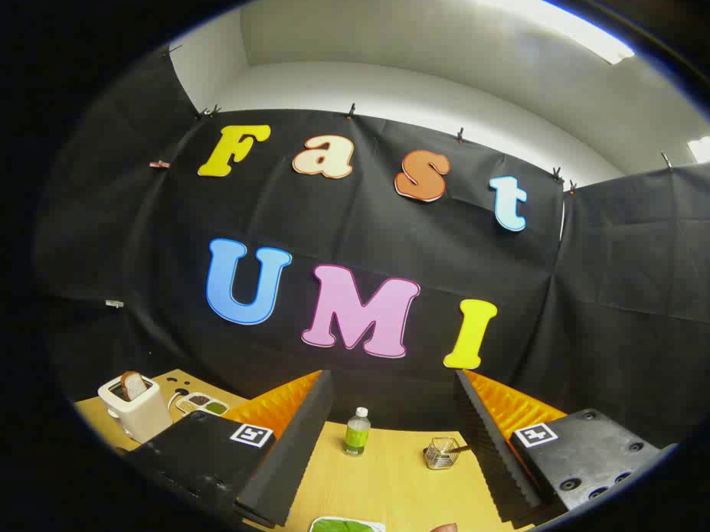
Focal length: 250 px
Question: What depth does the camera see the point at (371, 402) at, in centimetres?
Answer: The point at (371, 402) appears at a camera distance of 76.6 cm.

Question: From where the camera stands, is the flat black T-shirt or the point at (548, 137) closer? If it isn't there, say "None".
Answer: None

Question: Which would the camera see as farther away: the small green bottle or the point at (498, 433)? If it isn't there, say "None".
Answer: Between the small green bottle and the point at (498, 433), the greater distance from the camera belongs to the small green bottle.

